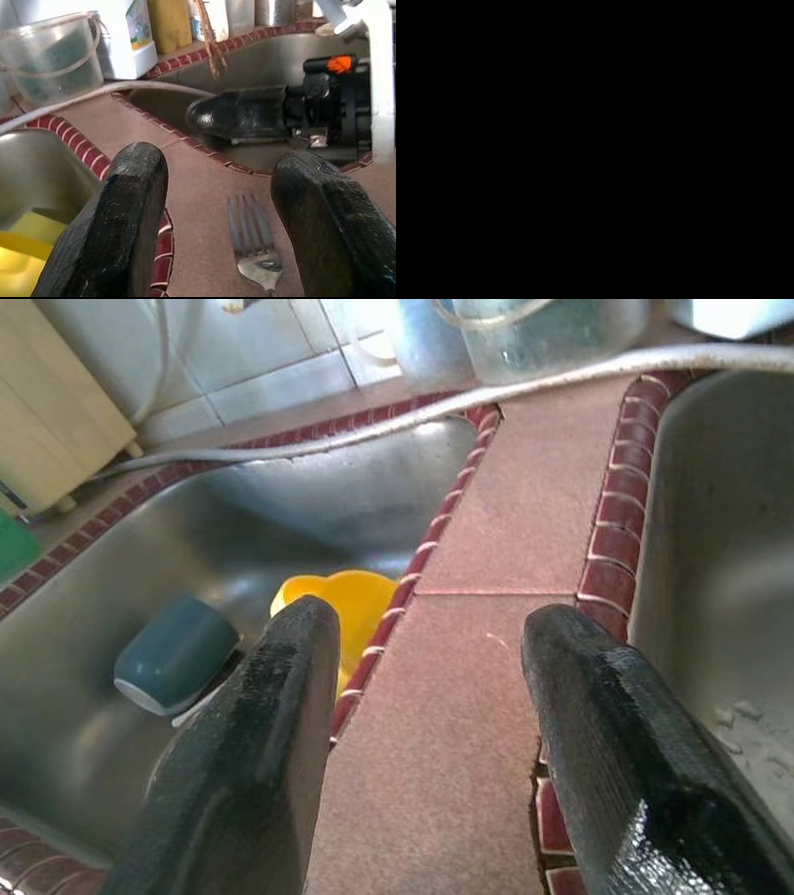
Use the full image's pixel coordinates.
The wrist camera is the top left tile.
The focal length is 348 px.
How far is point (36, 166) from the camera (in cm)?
41.9
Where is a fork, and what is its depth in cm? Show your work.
Pixel: (257, 253)
Endpoints: (242, 273), (281, 264)
Size in pixels = √((281 - 242)² + (273 - 264)²) = 40 px
Actual size ≈ 2.3 cm
Distance from the camera = focal length × actual size / size in pixels = 348 × 2.3 / 40 = 20.0 cm
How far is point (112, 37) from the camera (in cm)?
44.8
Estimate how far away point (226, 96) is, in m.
0.227
